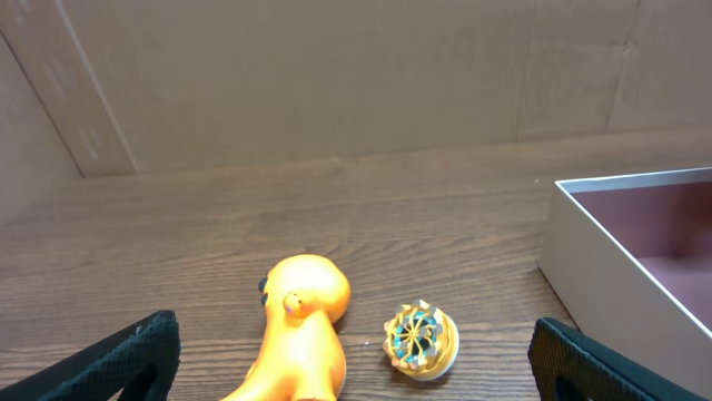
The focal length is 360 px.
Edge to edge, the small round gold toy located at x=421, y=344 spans 2.0in.
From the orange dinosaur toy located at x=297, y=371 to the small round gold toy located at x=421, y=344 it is 3.5in.
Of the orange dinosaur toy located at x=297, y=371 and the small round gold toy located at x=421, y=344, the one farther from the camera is the small round gold toy.
